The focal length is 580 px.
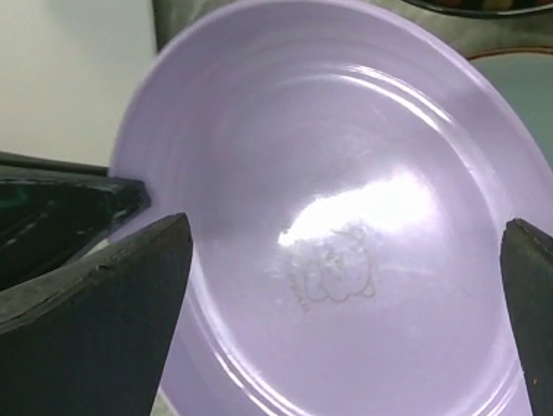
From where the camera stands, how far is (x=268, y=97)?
22.0cm

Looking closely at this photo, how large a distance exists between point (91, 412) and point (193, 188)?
0.515 feet

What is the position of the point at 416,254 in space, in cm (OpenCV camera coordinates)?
(5.0, 1.7, 20.2)

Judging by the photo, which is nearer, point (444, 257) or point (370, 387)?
point (444, 257)

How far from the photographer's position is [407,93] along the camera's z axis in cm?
18.9

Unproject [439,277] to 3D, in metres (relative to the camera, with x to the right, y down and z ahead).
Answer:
(0.057, 0.024, 0.198)

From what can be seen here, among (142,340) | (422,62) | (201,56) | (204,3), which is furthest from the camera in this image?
(204,3)

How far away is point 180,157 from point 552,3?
0.517 feet

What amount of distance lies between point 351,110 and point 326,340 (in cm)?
9.4

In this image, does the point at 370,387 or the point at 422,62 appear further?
the point at 370,387

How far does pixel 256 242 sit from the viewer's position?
0.248 meters

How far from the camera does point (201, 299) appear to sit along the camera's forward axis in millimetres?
270

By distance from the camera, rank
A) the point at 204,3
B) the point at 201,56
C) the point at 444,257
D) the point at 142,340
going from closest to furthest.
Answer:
the point at 142,340 → the point at 444,257 → the point at 201,56 → the point at 204,3

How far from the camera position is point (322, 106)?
0.682 ft

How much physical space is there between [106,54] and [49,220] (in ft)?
0.526

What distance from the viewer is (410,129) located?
18.9 cm

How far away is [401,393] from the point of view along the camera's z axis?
0.218 meters

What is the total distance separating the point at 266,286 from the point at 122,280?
13.9 centimetres

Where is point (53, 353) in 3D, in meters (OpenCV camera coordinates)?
(-0.033, 0.021, 0.093)

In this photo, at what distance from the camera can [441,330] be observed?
0.664ft

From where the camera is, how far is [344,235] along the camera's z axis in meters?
0.220

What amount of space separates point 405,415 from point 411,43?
0.454ft

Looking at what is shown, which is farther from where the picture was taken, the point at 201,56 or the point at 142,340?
the point at 201,56
